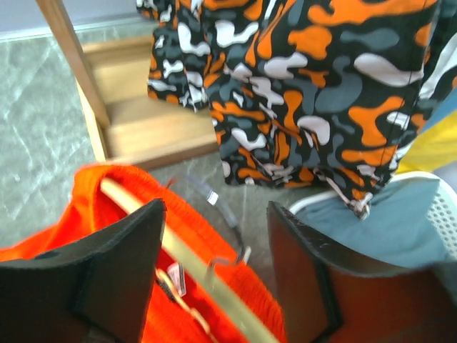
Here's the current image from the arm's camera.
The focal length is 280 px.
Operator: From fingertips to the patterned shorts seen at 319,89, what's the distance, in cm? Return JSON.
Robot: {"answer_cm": 17.8}
